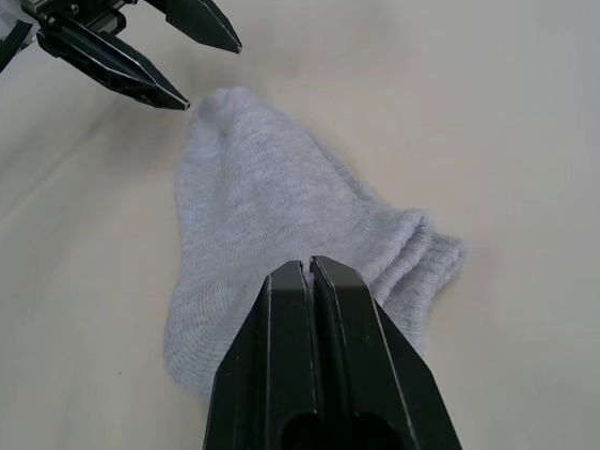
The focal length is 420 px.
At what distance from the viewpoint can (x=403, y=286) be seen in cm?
13.0

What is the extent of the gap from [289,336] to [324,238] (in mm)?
82

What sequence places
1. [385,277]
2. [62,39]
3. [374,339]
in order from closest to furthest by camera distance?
1. [374,339]
2. [385,277]
3. [62,39]

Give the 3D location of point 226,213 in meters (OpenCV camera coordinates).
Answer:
(-0.031, -0.005, 0.176)

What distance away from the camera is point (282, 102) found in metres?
0.251

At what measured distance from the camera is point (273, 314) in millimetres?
70

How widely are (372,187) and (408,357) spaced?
11.5 centimetres

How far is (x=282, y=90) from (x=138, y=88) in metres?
0.089

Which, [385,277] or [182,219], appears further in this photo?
[182,219]

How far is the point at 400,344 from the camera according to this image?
2.63 inches

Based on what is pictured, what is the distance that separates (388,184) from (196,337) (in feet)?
0.315

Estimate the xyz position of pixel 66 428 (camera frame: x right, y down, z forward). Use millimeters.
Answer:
(-100, 87, 172)

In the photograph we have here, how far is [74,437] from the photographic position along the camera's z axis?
0.549ft

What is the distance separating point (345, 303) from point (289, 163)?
114 mm

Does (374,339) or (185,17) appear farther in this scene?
(185,17)

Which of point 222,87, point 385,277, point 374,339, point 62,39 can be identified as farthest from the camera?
point 222,87

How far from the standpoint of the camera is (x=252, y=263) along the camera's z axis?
5.81 inches

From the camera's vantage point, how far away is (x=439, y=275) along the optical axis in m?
0.130

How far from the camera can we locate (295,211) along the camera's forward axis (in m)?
0.157

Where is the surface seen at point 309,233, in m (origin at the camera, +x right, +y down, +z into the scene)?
(0.003, 0.003, 0.148)

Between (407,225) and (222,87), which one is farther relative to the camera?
(222,87)

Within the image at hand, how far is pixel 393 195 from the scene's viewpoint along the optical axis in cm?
16.9

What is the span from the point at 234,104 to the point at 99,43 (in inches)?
2.83
